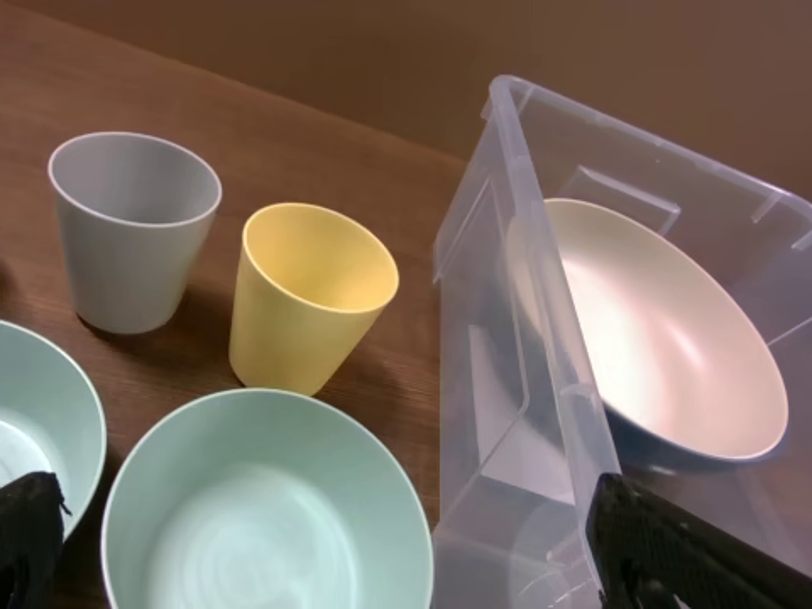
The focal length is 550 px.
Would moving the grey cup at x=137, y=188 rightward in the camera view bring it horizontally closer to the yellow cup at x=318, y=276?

Yes

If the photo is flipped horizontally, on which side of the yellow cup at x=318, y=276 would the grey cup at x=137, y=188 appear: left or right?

Right

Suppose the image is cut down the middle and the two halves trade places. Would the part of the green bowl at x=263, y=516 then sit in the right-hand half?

Yes

